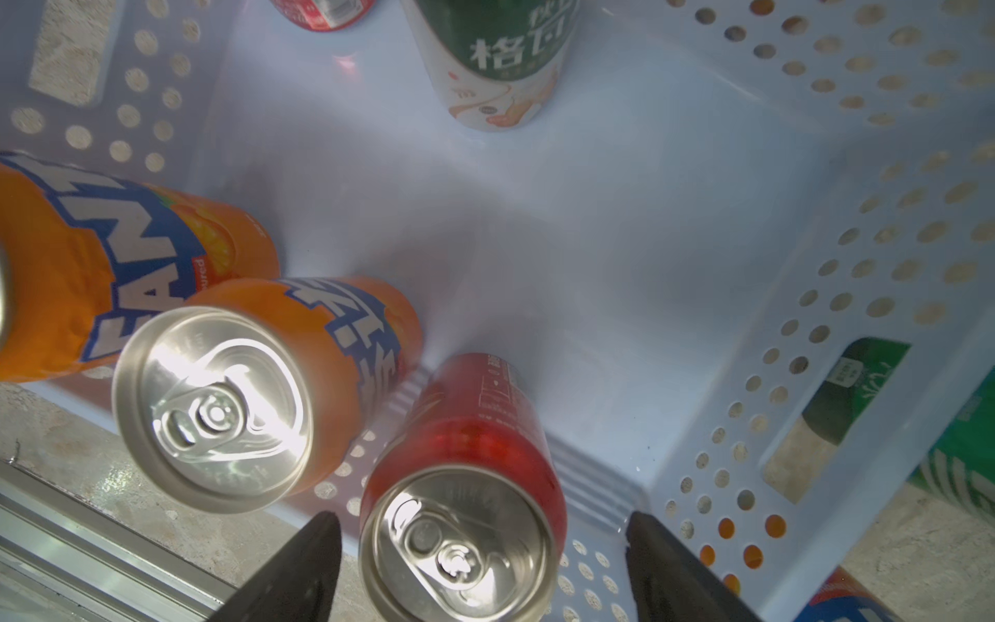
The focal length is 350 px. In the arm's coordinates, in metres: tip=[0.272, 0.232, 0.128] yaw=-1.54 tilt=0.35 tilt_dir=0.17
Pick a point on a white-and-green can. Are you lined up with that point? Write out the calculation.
White-and-green can: pixel (492, 46)
Where the gripper would land: (484, 527)
Gap right in the picture ≈ 0.001 m
Gap up in the picture ≈ 0.128 m
Picture right, in the arm's axes = (cos(yaw), sin(yaw)) = (cos(-1.54), sin(-1.54)) = (0.031, -1.000)
Picture up, in the arm's axes = (-sin(yaw), cos(yaw)) = (1.000, 0.031)
Move = gap right × picture right + gap up × picture up = 0.001 × (0.031, -1.000) + 0.128 × (1.000, 0.031) = (0.128, 0.003) m
New position = tip + move = (0.272, 0.232) + (0.128, 0.003) = (0.400, 0.235) m
Length of the move = √(0.128² + 0.003²) = 0.128 m
Lined up (within 0.02 m)? 0.128 ≥ 0.02, so no
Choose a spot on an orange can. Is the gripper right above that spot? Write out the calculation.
Orange can: pixel (253, 379)
Where the gripper would land: (484, 527)
Gap right in the picture ≈ -0.062 m
Gap up in the picture ≈ 0.038 m
Picture right, in the arm's axes = (cos(yaw), sin(yaw)) = (cos(-1.54), sin(-1.54)) = (0.031, -1.000)
Picture up, in the arm's axes = (-sin(yaw), cos(yaw)) = (1.000, 0.031)
Move = gap right × picture right + gap up × picture up = -0.062 × (0.031, -1.000) + 0.038 × (1.000, 0.031) = (0.036, 0.063) m
New position = tip + move = (0.272, 0.232) + (0.036, 0.063) = (0.308, 0.295) m
Length of the move = √(0.036² + 0.063²) = 0.073 m
Lined up (within 0.02 m)? 0.073 ≥ 0.02, so no
